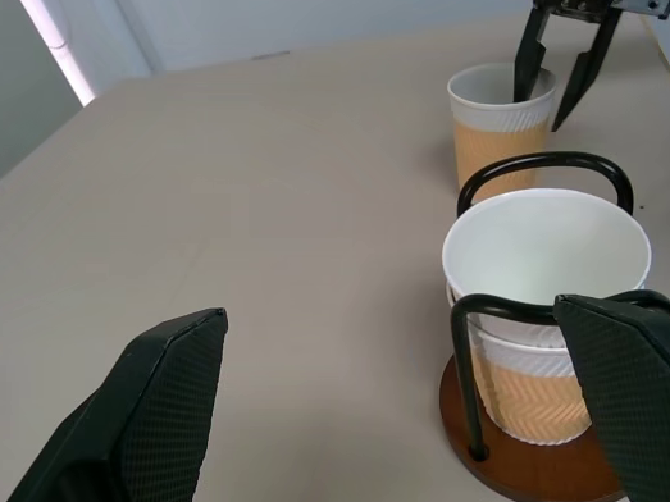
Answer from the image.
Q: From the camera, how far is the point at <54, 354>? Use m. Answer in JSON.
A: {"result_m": 0.371}
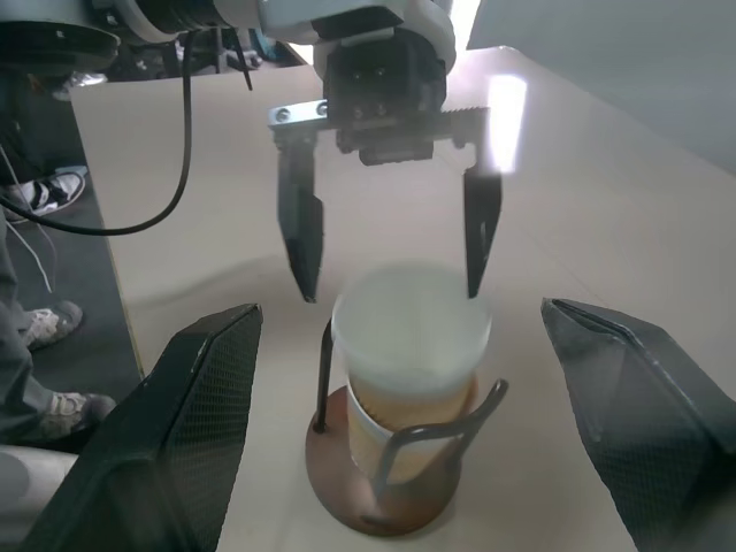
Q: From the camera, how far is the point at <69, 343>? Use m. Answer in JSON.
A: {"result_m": 1.092}
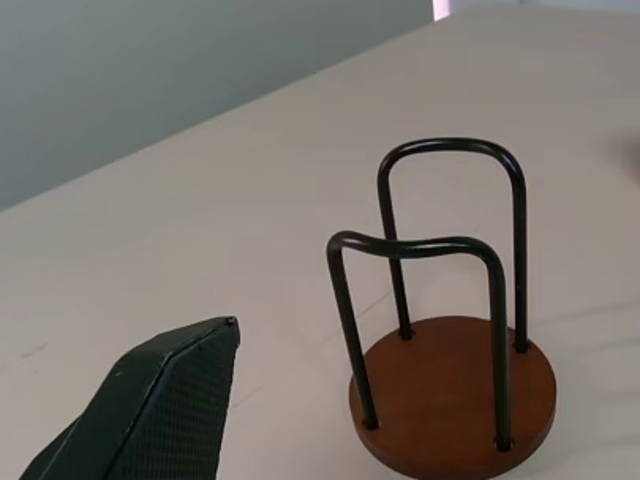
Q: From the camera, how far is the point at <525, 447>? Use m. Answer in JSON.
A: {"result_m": 0.261}
